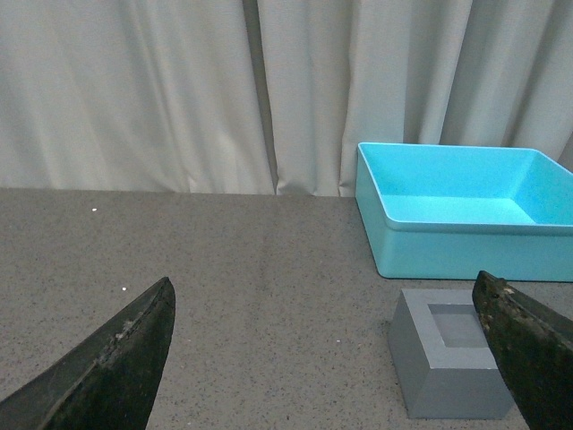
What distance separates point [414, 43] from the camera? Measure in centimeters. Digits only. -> 54.4
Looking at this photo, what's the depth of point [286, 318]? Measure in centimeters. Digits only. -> 42.7
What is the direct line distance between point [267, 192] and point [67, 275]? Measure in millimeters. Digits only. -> 345
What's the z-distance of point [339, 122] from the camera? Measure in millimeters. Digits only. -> 611
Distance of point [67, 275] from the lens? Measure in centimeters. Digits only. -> 47.9
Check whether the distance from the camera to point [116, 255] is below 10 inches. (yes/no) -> no
